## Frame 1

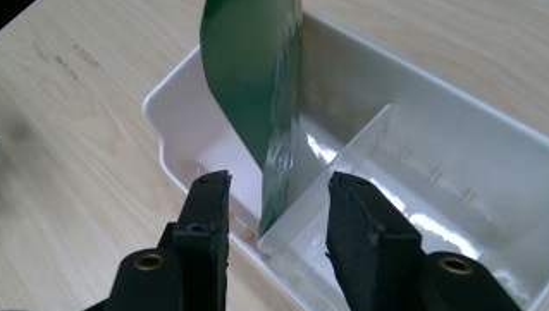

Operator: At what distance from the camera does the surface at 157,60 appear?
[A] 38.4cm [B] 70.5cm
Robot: A
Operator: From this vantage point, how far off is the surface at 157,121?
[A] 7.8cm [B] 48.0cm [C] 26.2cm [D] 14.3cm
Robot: C
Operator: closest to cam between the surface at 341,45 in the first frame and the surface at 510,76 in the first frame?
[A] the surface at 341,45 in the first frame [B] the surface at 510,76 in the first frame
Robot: A
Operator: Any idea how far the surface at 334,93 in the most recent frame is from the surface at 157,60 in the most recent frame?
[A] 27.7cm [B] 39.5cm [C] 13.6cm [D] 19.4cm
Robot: D
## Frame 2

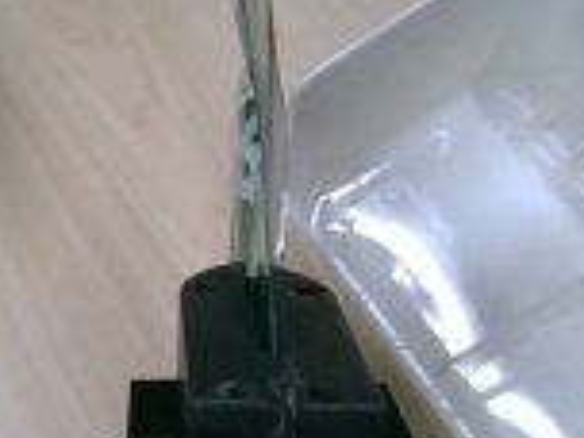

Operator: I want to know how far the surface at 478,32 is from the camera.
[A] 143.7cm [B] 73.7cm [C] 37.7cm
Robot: C
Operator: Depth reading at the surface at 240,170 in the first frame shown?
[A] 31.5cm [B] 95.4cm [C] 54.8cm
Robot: A
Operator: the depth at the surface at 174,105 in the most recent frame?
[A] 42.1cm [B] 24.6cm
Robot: A
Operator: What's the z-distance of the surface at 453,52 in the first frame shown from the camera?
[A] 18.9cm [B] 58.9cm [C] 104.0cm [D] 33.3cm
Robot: D
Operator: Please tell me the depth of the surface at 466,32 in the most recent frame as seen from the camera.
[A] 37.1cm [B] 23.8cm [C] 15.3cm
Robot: A
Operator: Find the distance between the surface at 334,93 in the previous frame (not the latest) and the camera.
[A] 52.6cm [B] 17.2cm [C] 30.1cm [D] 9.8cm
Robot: C
